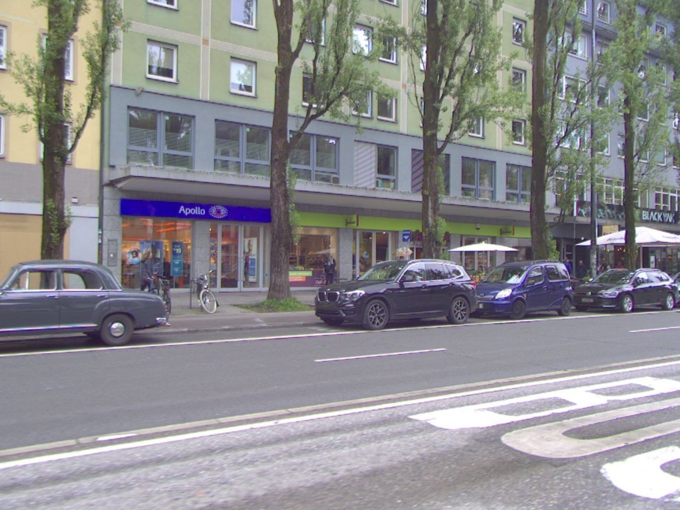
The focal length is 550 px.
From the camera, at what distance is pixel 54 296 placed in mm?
9230

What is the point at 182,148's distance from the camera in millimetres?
22024

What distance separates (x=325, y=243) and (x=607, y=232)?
16105mm

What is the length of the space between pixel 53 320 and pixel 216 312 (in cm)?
582

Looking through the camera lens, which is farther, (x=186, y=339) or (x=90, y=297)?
(x=186, y=339)

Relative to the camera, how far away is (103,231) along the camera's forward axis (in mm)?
20058

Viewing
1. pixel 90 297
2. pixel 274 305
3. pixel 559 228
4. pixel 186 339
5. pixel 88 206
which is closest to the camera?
pixel 90 297

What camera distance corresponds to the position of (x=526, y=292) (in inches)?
674

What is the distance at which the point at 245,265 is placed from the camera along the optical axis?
82.4 ft

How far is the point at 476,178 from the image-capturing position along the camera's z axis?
38.8 metres

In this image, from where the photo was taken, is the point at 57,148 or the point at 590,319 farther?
the point at 590,319

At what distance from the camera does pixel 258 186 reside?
2233 centimetres

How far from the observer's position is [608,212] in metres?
37.3

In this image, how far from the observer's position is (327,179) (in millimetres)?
25793

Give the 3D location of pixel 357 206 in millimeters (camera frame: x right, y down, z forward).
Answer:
(779, -2276, 27041)

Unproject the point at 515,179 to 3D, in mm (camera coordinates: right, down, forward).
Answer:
(10372, -4325, 34066)

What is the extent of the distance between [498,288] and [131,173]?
12940 mm

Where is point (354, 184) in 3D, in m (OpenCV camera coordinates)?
(0.59, -3.02, 24.71)

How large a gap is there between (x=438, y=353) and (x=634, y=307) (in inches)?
551

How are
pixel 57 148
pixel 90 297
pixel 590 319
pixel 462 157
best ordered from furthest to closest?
pixel 462 157 > pixel 590 319 > pixel 57 148 > pixel 90 297

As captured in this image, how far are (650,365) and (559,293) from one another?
11.1m

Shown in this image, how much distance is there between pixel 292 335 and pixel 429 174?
12548 millimetres

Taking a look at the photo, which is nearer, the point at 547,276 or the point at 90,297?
the point at 90,297
